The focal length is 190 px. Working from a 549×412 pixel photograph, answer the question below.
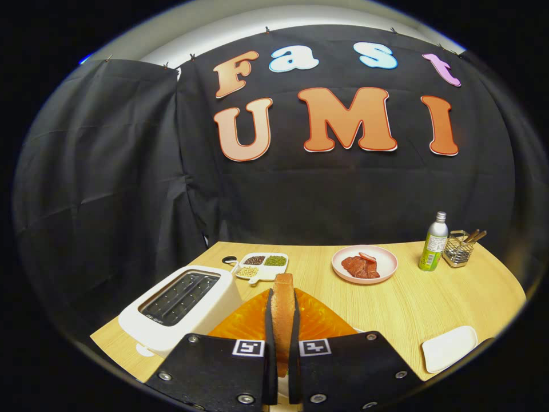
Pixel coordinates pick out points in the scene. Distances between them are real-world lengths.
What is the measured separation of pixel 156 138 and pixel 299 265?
0.92m

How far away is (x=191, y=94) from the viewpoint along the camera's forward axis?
0.80m

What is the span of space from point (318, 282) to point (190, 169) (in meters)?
0.84

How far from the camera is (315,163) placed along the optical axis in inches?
27.86

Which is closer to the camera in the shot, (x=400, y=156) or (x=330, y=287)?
(x=330, y=287)

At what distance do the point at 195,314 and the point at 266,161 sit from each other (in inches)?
27.97

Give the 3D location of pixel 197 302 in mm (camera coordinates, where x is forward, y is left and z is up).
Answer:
(208, 107, -148)

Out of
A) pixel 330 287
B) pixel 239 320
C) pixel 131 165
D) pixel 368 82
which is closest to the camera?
pixel 239 320

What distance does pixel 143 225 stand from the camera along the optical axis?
2.320ft

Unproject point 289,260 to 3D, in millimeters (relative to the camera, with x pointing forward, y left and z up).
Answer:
(598, -48, -208)

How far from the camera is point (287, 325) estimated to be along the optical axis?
88 millimetres

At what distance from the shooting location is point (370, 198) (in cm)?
66.5

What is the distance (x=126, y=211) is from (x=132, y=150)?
315 millimetres

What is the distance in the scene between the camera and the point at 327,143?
26.16 inches

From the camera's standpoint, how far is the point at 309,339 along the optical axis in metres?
0.07

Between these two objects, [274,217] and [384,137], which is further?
[274,217]

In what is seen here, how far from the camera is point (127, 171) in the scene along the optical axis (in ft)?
2.07
